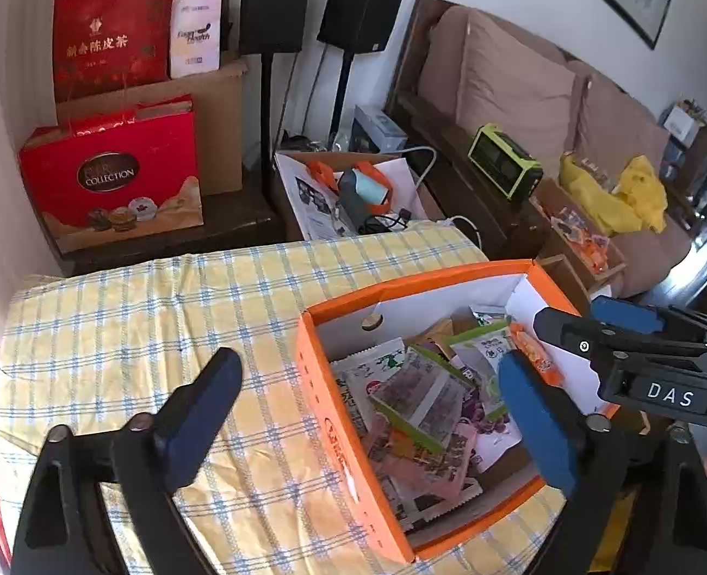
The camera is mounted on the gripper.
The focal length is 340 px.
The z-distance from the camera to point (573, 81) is 0.870 metres.
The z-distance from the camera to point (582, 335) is 0.136 metres.
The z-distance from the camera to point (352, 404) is 0.248 metres.
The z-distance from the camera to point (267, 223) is 0.649 metres.
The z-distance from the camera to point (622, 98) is 0.989 metres.
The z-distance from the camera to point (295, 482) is 0.216 metres.
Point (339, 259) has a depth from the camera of 0.366 metres.
